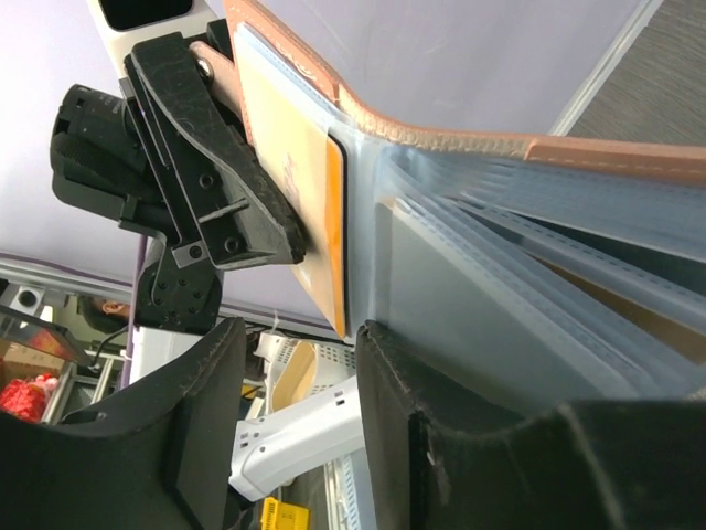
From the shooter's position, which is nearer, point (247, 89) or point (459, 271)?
point (459, 271)

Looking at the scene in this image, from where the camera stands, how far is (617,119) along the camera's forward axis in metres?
0.49

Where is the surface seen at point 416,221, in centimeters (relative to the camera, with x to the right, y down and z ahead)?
(1.3, -0.9, 10.1)

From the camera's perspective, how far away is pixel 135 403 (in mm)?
78

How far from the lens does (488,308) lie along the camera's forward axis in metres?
0.10

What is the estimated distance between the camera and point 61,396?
356.2 centimetres

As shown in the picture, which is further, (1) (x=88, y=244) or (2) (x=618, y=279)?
(1) (x=88, y=244)

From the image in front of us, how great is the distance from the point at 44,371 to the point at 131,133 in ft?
13.79

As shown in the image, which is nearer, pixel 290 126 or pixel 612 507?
pixel 612 507

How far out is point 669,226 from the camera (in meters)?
0.07

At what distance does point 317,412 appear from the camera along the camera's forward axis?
17.28 inches

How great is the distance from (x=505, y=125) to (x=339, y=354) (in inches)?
18.26

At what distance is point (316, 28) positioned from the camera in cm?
52.9

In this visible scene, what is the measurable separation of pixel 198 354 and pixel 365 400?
43 millimetres

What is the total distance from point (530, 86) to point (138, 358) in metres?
0.54

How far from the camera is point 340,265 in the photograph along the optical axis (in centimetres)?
13.5

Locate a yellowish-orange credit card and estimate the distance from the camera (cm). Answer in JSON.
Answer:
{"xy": [314, 188], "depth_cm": 12.6}

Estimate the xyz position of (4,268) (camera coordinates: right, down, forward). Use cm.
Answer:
(-50.4, 0.5, 64.1)
